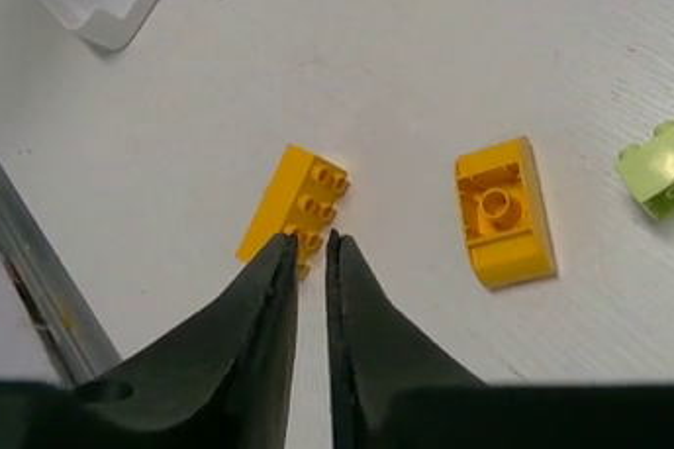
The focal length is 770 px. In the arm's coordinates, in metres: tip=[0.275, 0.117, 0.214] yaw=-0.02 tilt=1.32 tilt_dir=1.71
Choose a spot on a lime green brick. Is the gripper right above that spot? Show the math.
Lime green brick: at (669, 169)
Where the gripper would land: (589, 372)
Offset right in the picture ≈ 0.046 m
Offset up in the picture ≈ 0.067 m
Picture right, in the arm's axes = (cos(yaw), sin(yaw)) = (cos(-0.02), sin(-0.02)) = (1.000, -0.020)
Picture up, in the arm's axes = (-sin(yaw), cos(yaw)) = (0.020, 1.000)
Move = offset right * picture right + offset up * picture up = 0.046 * (1.000, -0.020) + 0.067 * (0.020, 1.000) = (0.047, 0.066) m
New position = tip + move = (0.275, 0.117) + (0.047, 0.066) = (0.322, 0.183) m
Length of the move = sqrt(0.047^2 + 0.066^2) = 0.081 m
Lined up (within 0.02 m)? 0.081 >= 0.02, so no
